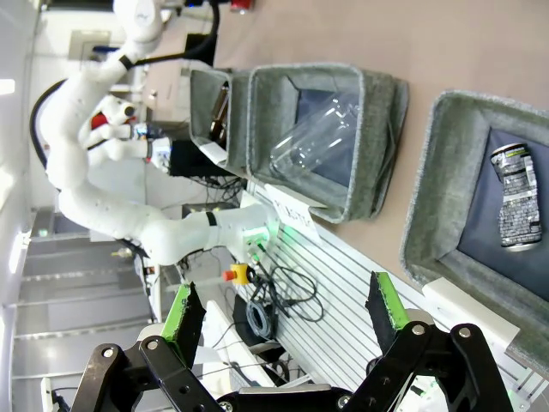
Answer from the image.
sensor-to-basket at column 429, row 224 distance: 14.5 in.
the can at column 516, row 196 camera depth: 10.2 in.
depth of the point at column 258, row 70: 21.4 in.
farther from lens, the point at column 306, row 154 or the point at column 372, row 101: The point at column 306, row 154.
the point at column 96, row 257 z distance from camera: 158.4 in.
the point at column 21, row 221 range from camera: 147.1 in.
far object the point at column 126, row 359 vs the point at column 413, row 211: The point at column 413, row 211.
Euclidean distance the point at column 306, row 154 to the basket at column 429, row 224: 11.7 in.
